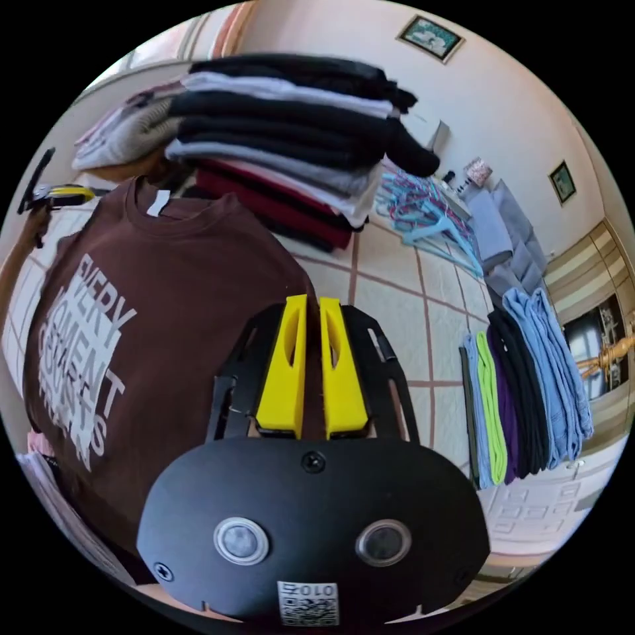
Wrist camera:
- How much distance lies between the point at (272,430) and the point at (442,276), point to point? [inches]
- 22.0 in.
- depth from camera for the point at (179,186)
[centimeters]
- 27.5 cm.
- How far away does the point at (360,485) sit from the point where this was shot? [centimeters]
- 3.9 cm.
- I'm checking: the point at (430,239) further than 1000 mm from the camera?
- No.
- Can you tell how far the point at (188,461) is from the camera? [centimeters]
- 4.0 cm.
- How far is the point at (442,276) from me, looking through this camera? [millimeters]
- 444 mm.
